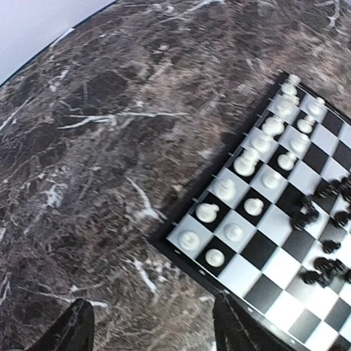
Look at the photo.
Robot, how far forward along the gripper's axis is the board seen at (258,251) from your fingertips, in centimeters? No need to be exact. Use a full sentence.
Along the gripper's pointing direction, the board seen at (258,251) lies ahead of the fingertips by 11 centimeters.

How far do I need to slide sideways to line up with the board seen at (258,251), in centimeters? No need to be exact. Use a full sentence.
For the fingers to line up with the board seen at (258,251), the hand should shift 11 centimeters right.

